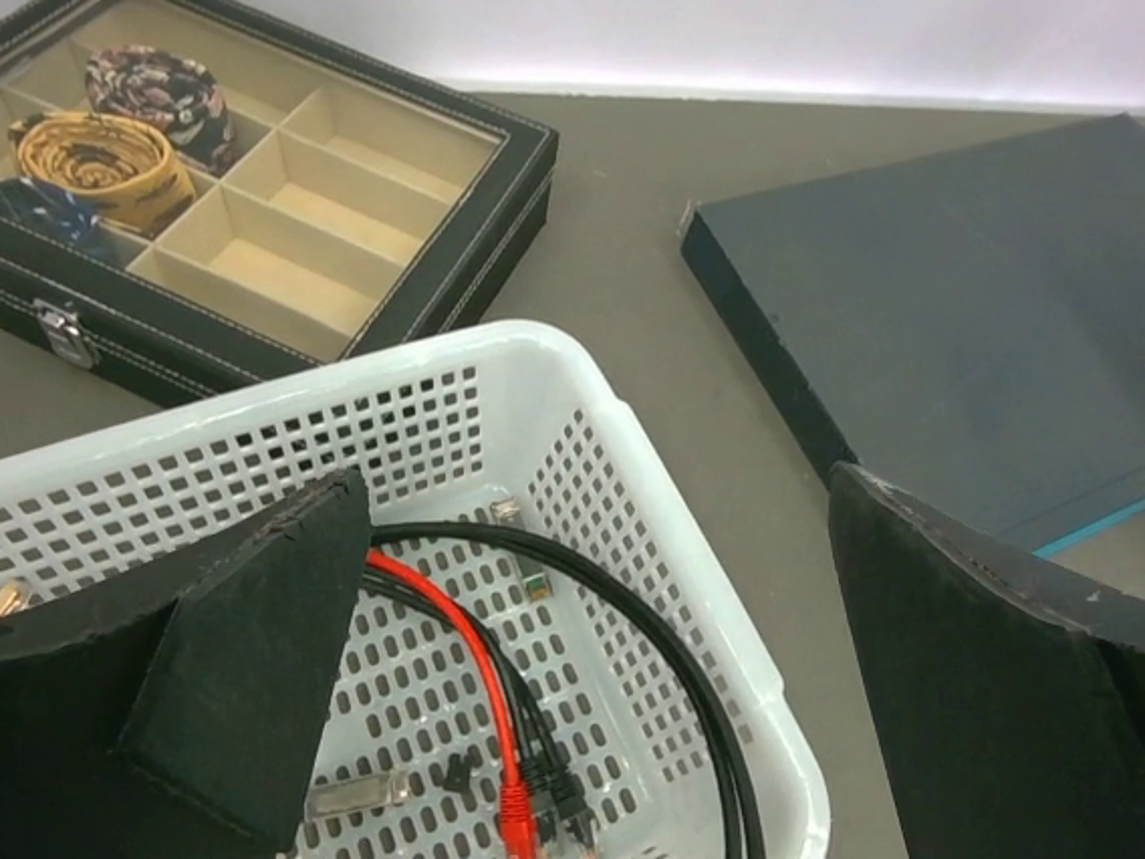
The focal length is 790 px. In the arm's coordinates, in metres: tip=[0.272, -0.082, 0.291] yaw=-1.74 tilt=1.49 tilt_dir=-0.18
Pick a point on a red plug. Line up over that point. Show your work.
Red plug: pixel (515, 805)
Going straight down, the gripper lands at: (511, 740)
Gap right in the image ≈ 0.003 m
Gap up in the image ≈ -0.025 m
Image right, in the arm's axes = (cos(yaw), sin(yaw)) = (cos(-1.74), sin(-1.74)) = (-0.168, -0.986)
Image up, in the arm's axes = (-sin(yaw), cos(yaw)) = (0.986, -0.168)
Move = gap right × image right + gap up × image up = 0.003 × (-0.168, -0.986) + (-0.025) × (0.986, -0.168) = (-0.025, 0.001) m
Goal = tip + move = (0.272, -0.082) + (-0.025, 0.001) = (0.247, -0.081) m
Length of the move = √((-0.025)² + 0.001²) = 0.025 m
Lined up to begin with (within 0.02 m)? 0.025 ≥ 0.02, so no
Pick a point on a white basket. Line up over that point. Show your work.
White basket: pixel (456, 422)
Going straight down, the gripper lands at: (511, 740)
Gap right in the image ≈ -0.038 m
Gap up in the image ≈ 0.135 m
Image right, in the arm's axes = (cos(yaw), sin(yaw)) = (cos(-1.74), sin(-1.74)) = (-0.168, -0.986)
Image up, in the arm's axes = (-sin(yaw), cos(yaw)) = (0.986, -0.168)
Move = gap right × image right + gap up × image up = -0.038 × (-0.168, -0.986) + 0.135 × (0.986, -0.168) = (0.139, 0.015) m
Goal = tip + move = (0.272, -0.082) + (0.139, 0.015) = (0.411, -0.067) m
Length of the move = √(0.139² + 0.015²) = 0.140 m
Lined up to begin with (within 0.02 m)? 0.140 ≥ 0.02, so no
